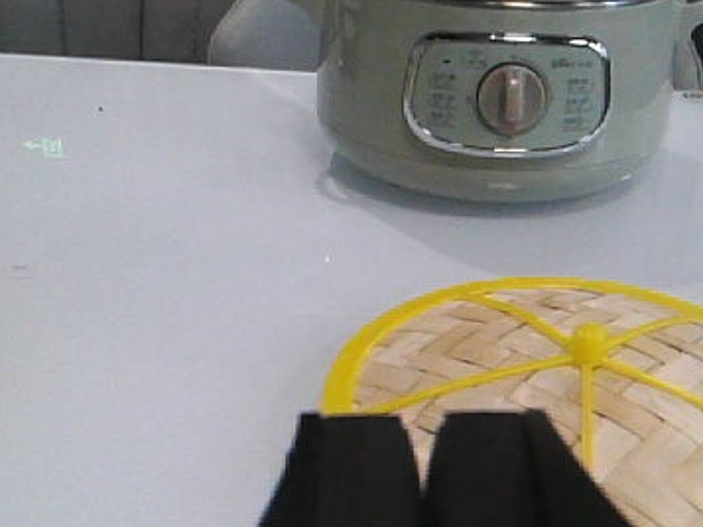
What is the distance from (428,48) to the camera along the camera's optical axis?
554 mm

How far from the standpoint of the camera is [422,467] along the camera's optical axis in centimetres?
35.7

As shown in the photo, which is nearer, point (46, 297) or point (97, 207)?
point (46, 297)

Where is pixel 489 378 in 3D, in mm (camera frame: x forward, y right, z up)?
(392, 56, -47)

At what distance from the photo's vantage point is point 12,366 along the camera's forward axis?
46.0 centimetres

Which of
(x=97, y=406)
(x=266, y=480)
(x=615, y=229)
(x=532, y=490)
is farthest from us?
(x=615, y=229)

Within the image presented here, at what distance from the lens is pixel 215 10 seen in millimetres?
1413

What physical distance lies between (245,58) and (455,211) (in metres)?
0.40

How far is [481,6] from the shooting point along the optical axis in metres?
0.54

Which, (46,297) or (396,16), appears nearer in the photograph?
(46,297)

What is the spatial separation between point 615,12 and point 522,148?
95 millimetres

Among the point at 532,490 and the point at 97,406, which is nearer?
the point at 532,490

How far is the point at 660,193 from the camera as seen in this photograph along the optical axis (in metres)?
0.65

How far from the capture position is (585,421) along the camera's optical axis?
1.198 feet

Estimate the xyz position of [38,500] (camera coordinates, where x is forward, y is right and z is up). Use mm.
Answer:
(382, -118, -89)

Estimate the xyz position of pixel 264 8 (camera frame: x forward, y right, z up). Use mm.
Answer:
(954, -85, 251)

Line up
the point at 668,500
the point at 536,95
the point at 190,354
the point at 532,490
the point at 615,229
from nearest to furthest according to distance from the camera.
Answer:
the point at 532,490
the point at 668,500
the point at 190,354
the point at 536,95
the point at 615,229

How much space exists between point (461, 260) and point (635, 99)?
0.15 meters

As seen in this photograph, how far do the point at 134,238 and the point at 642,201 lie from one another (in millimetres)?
327

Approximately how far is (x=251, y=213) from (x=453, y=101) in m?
0.15

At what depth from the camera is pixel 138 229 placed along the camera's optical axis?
1.935ft

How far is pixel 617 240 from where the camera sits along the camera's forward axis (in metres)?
0.58

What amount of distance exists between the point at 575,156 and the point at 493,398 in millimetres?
240
